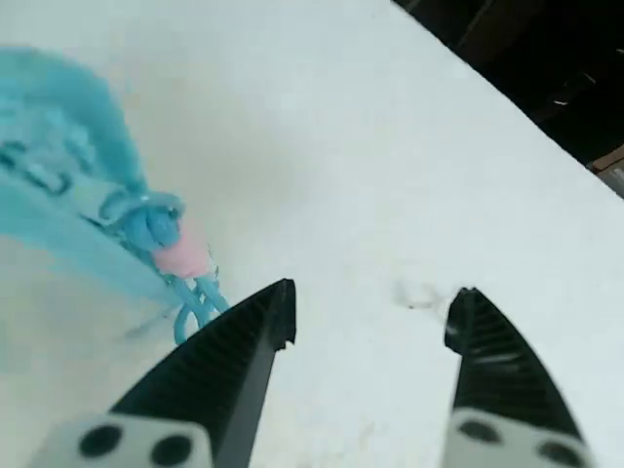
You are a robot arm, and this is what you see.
Q1. Is it pixel (101, 375) or pixel (387, 30) that's farther from the camera?
A1. Pixel (387, 30)

Q2. Which has more distance from the camera: pixel (60, 342) or pixel (417, 261)?
A2. Pixel (417, 261)

Q3. What's the camera's distance to pixel (358, 20)? [mm] A rough figure will do.
A3. 363 mm

Q4. Compute the depth of pixel (331, 62) in camera coordinates. [mm] A rough figure will do.
A4. 343 mm

Q5. Let me know the depth of pixel (419, 403). [mm] A rough figure will do.
A5. 267 mm

Q6. How much distance lies between pixel (60, 342) and pixel (417, 261), point to point? [mm] A rough figure will do.
A6. 220 mm

